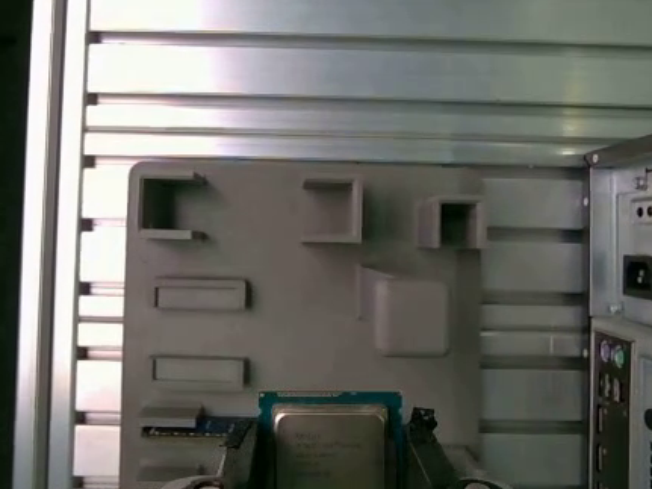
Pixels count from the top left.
Looking at this photo, is the grey fixture at pixel 297,341 or the cpu at pixel 330,476 farther from where the picture was taken? Answer: It would be the grey fixture.
What is the depth value of the bench at pixel 344,20? Answer: Somewhere near 0.377 meters.
What's the depth to the surface at 103,80? Answer: Maybe 0.370 meters.
